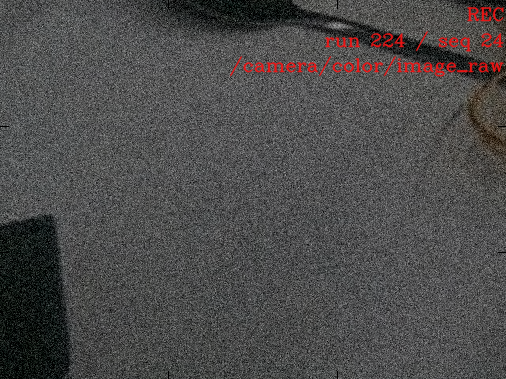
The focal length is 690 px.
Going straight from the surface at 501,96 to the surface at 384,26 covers four centimetres.
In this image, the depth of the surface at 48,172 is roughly sixteen centimetres.
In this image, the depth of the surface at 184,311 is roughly fourteen centimetres.
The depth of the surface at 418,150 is seventeen centimetres.
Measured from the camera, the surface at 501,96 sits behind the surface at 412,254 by three centimetres.
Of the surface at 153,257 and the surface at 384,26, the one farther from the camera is the surface at 384,26.
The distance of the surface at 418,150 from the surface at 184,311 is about seven centimetres.
